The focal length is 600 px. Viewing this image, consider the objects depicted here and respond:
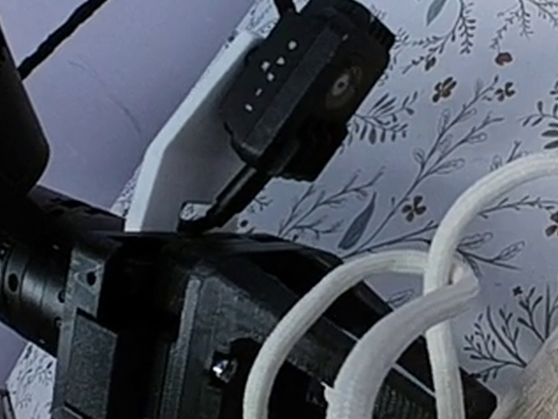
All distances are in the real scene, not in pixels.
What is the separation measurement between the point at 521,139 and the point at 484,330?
0.094 metres

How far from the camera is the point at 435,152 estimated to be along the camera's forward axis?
30.0cm

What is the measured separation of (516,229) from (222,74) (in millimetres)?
142

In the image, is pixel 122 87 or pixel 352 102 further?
pixel 122 87

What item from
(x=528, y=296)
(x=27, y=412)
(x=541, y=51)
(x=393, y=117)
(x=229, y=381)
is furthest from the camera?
(x=27, y=412)

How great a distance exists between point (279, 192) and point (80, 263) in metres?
0.253

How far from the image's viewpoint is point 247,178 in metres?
0.176

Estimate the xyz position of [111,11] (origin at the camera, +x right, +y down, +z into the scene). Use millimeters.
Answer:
(-204, -229, 671)

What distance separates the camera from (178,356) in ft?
0.480

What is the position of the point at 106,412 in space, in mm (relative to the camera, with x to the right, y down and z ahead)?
(-44, 51, 142)

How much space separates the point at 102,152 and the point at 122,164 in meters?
0.029

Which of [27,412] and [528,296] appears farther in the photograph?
[27,412]

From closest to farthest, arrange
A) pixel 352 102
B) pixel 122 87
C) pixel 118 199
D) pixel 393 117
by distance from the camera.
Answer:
pixel 352 102
pixel 393 117
pixel 118 199
pixel 122 87

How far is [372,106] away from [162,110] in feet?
1.362

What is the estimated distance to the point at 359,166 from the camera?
0.341 metres

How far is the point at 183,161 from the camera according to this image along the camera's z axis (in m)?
0.172

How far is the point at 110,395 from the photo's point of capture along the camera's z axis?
0.142 metres

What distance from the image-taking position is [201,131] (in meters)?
0.170

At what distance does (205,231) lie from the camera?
0.610 ft

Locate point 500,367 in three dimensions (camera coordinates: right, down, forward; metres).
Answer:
(0.080, 0.060, 0.207)

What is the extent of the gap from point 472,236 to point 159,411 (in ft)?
0.522

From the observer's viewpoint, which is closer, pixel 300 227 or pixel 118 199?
pixel 300 227

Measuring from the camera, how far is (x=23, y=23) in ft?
2.045
